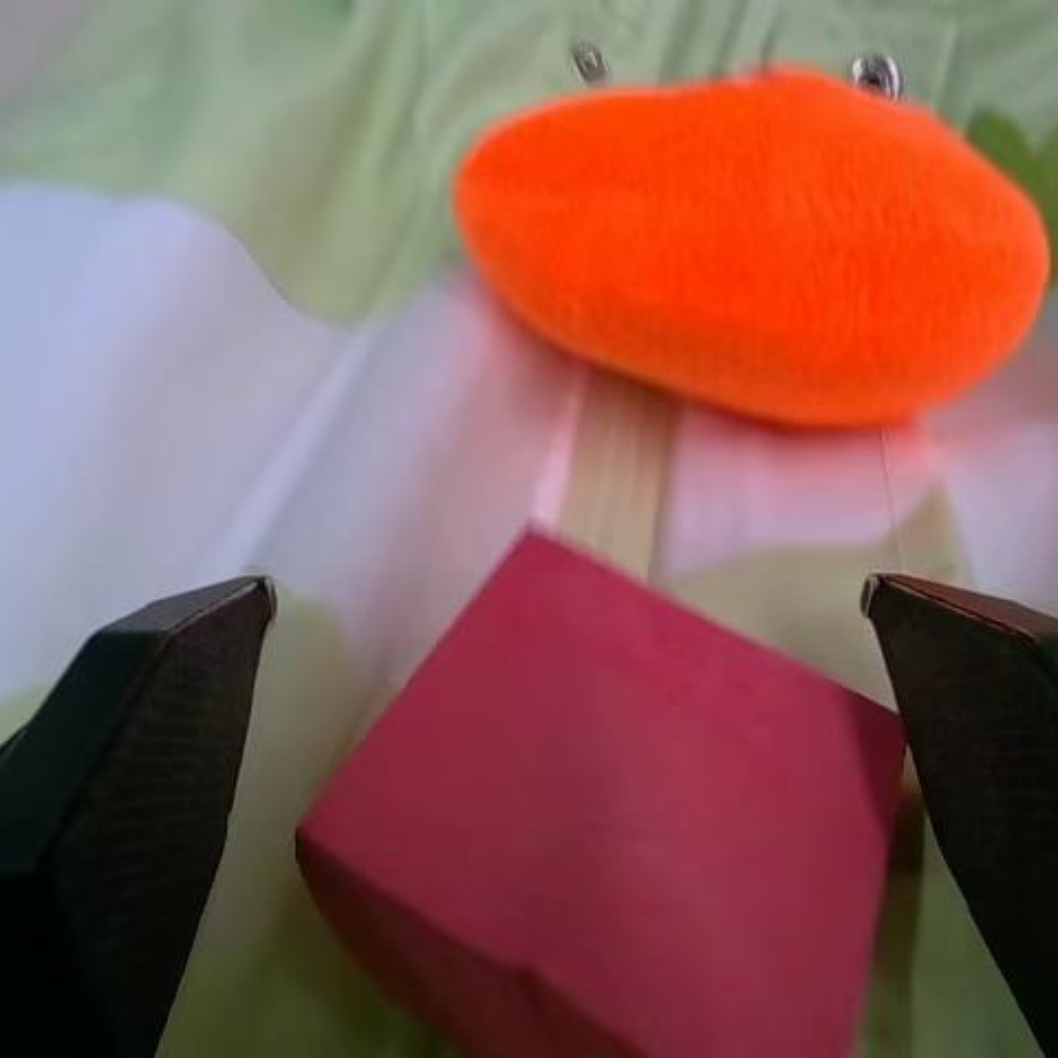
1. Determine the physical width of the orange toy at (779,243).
0.049 m
